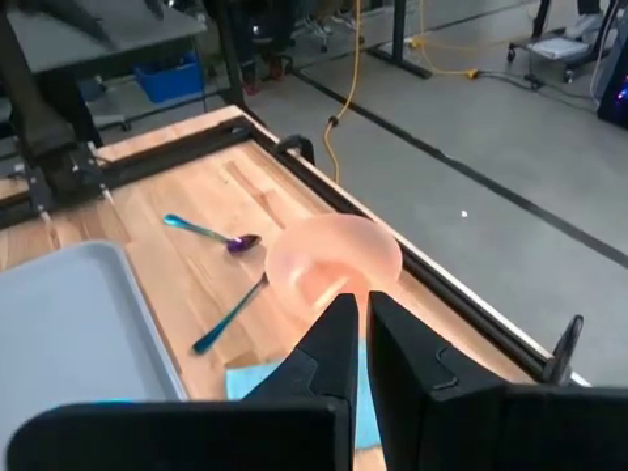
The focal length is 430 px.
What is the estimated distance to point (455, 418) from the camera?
5.0 cm

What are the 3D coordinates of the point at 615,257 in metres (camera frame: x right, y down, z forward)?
(1.256, 0.090, 1.748)

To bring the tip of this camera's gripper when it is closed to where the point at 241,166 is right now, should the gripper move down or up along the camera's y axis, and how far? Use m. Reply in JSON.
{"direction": "up", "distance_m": 0.153}

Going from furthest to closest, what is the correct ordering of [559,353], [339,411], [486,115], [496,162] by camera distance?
[486,115] → [496,162] → [559,353] → [339,411]

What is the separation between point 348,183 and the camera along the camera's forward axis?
7.583 feet

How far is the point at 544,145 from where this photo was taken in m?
2.431

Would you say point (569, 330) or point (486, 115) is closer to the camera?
point (569, 330)

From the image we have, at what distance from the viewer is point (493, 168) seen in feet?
7.556

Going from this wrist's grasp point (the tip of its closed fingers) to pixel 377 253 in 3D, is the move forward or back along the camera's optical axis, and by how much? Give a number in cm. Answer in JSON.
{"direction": "forward", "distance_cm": 46.6}

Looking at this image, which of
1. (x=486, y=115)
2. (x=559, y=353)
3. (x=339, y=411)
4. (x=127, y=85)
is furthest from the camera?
(x=127, y=85)

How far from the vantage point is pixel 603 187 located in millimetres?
2101

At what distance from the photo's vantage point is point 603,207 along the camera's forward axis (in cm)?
199.0

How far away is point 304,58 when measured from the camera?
3.692 meters

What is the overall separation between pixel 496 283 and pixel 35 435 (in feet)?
6.037

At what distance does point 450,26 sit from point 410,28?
1.368 ft

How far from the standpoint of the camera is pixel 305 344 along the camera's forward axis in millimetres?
73

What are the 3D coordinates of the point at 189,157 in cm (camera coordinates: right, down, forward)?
(-25.4, -15.8, 86.7)

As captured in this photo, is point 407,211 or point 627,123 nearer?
point 407,211

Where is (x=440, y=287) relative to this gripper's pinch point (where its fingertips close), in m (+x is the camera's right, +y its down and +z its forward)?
(0.156, 0.049, 0.453)

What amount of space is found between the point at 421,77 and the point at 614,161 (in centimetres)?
150.9

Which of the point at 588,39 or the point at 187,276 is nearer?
the point at 187,276

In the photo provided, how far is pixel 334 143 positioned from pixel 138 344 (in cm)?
224.8

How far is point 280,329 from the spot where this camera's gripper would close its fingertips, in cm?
44.6

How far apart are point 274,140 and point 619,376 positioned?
134.7cm

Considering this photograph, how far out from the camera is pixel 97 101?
2967mm

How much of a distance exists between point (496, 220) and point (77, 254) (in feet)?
5.915

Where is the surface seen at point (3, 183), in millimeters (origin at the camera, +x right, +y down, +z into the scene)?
(-623, -103, 850)
